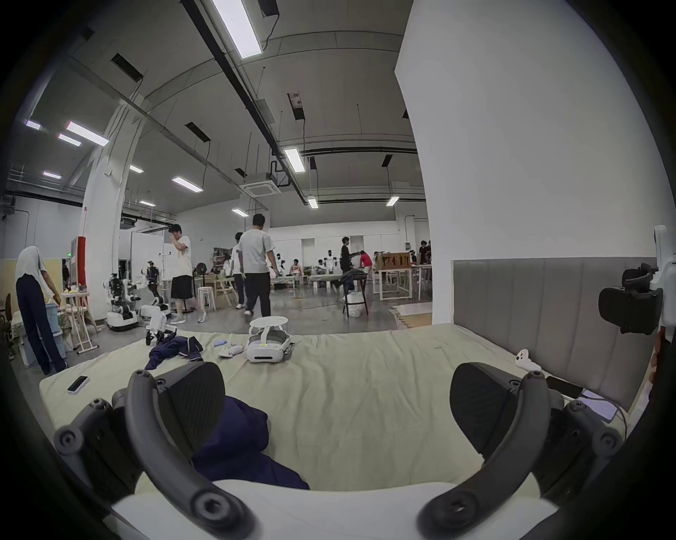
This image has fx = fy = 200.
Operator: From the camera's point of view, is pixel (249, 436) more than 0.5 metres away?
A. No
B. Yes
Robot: A
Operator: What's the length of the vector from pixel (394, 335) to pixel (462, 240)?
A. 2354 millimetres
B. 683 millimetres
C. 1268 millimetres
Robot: B
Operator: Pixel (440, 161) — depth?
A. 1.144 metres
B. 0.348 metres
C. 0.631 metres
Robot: A
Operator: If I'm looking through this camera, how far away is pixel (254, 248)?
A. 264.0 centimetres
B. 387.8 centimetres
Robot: A
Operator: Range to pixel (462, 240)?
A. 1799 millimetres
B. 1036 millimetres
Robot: B
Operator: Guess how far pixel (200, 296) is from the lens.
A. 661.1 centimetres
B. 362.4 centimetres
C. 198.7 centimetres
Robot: B
